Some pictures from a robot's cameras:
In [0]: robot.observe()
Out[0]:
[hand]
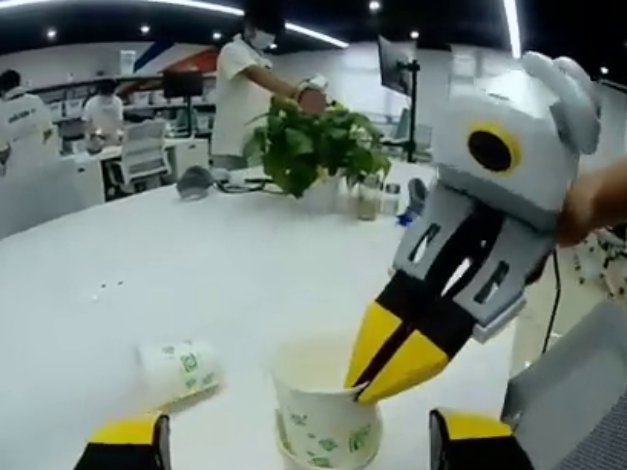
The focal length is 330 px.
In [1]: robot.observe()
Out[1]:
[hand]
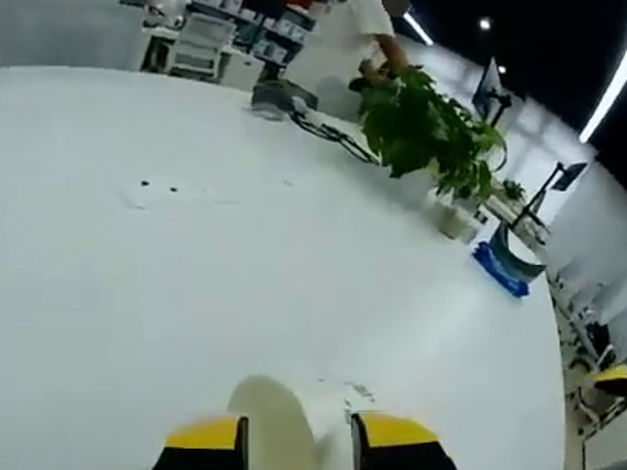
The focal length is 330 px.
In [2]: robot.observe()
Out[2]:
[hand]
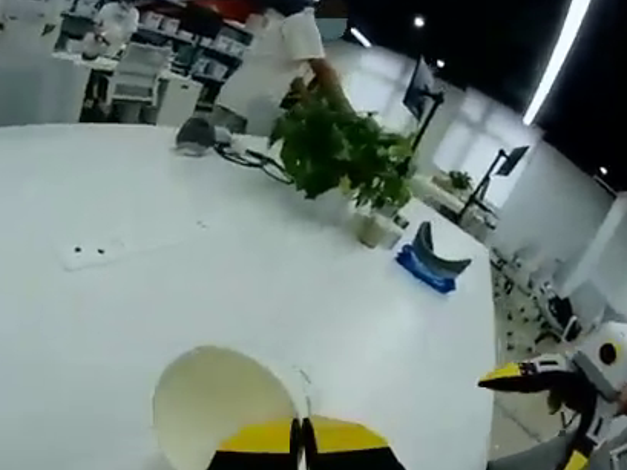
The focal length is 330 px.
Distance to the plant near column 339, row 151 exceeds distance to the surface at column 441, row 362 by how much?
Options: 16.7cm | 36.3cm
16.7cm
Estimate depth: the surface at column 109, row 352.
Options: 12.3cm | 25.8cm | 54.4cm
25.8cm
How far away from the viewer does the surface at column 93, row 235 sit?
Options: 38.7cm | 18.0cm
38.7cm
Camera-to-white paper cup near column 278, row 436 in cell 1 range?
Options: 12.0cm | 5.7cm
12.0cm
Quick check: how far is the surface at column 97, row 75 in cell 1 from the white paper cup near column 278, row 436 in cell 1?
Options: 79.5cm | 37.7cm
79.5cm
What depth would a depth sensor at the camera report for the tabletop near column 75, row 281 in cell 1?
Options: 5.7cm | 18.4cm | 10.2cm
18.4cm
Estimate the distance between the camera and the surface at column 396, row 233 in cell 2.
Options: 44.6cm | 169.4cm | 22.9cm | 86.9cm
86.9cm
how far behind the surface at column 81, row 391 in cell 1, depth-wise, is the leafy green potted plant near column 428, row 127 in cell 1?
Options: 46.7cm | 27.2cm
46.7cm
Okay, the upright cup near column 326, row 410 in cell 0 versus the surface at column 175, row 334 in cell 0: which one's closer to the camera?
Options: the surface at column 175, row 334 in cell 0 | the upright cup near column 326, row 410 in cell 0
the upright cup near column 326, row 410 in cell 0
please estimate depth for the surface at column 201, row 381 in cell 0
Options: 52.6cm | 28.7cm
28.7cm
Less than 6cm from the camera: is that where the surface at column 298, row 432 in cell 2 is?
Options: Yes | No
No
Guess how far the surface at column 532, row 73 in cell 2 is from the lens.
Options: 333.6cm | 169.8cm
333.6cm
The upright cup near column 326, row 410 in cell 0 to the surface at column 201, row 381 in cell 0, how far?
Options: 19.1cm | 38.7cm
19.1cm
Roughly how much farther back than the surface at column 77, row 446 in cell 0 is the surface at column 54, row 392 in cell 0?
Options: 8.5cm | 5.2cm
5.2cm
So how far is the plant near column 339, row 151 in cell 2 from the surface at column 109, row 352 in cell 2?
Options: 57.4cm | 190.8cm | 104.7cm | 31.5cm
57.4cm
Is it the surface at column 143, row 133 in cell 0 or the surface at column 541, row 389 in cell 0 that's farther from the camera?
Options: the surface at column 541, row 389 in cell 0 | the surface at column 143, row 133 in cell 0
the surface at column 143, row 133 in cell 0
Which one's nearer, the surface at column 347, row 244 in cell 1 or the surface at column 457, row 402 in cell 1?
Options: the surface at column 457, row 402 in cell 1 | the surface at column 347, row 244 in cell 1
the surface at column 457, row 402 in cell 1
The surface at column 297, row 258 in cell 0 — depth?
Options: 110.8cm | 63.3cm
63.3cm
